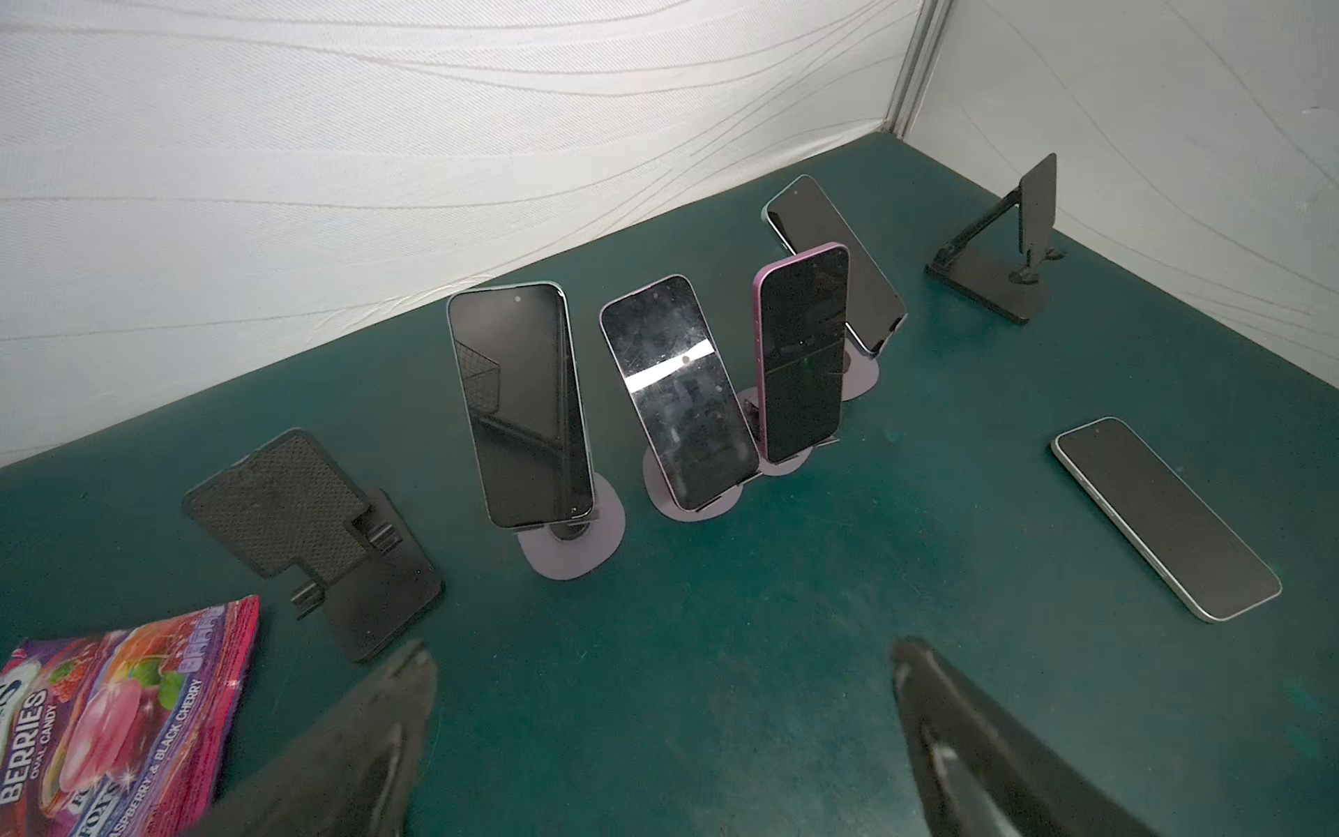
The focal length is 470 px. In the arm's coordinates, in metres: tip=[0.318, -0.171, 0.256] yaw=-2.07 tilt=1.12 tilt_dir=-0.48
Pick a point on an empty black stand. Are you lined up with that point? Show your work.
Empty black stand: pixel (312, 521)
Going straight down, the gripper lands at: (666, 752)
Offset right in the image ≈ -0.222 m
Offset up in the image ≈ 0.111 m
Image right, in the arm's axes = (cos(yaw), sin(yaw)) = (cos(-2.07), sin(-2.07)) = (-0.479, -0.878)
Image up, in the arm's axes = (-sin(yaw), cos(yaw)) = (0.878, -0.479)
Move = offset right * image right + offset up * image up = -0.222 * (-0.479, -0.878) + 0.111 * (0.878, -0.479) = (0.204, 0.142) m
New position = tip + move = (0.318, -0.171) + (0.204, 0.142) = (0.522, -0.029) m
Length of the move = sqrt(0.204^2 + 0.142^2) = 0.249 m
Lined up (within 0.02 m)? 0.249 >= 0.02, so no
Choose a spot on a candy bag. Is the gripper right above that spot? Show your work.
Candy bag: pixel (123, 695)
Going straight down, the gripper lands at: (666, 752)
Offset right in the image ≈ -0.334 m
Offset up in the image ≈ 0.028 m
Image right, in the arm's axes = (cos(yaw), sin(yaw)) = (cos(-2.07), sin(-2.07)) = (-0.479, -0.878)
Image up, in the arm's axes = (-sin(yaw), cos(yaw)) = (0.878, -0.479)
Move = offset right * image right + offset up * image up = -0.334 * (-0.479, -0.878) + 0.028 * (0.878, -0.479) = (0.185, 0.280) m
New position = tip + move = (0.318, -0.171) + (0.185, 0.280) = (0.503, 0.109) m
Length of the move = sqrt(0.185^2 + 0.280^2) = 0.336 m
Lined up (within 0.02 m)? 0.336 >= 0.02, so no
